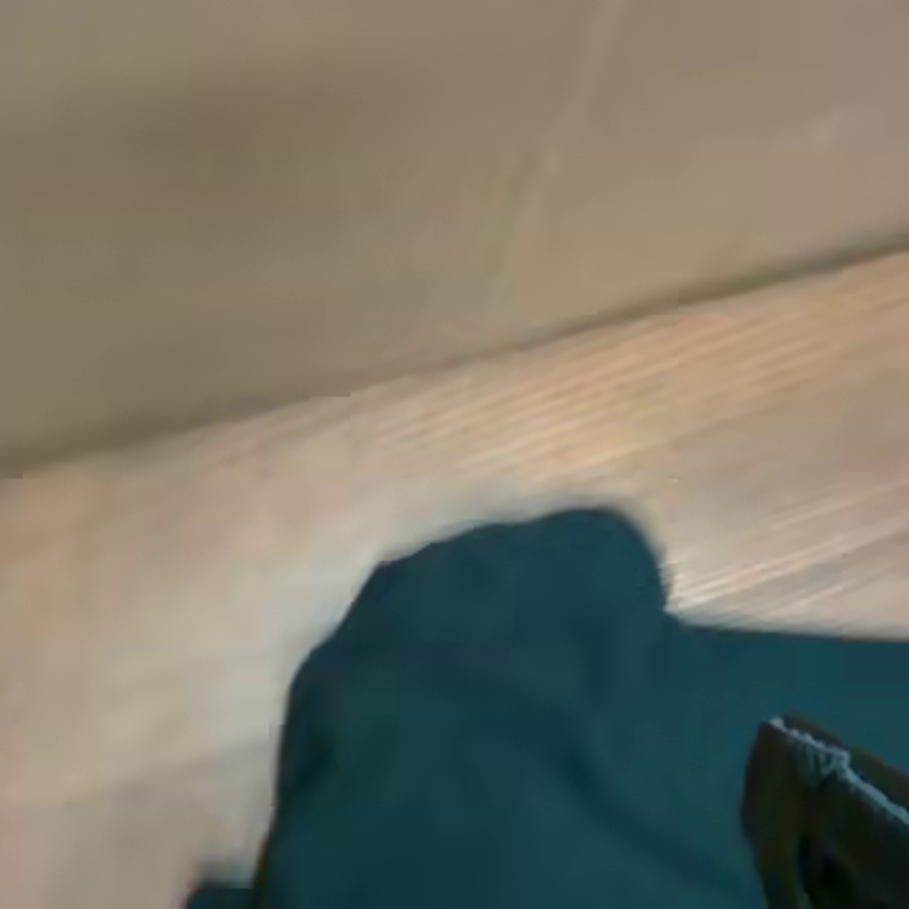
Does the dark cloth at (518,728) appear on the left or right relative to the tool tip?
Right
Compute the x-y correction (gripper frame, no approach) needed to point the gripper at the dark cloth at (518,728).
Right 7.4 cm / down 20.0 cm
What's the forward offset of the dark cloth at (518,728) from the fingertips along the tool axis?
Around 20.6 cm
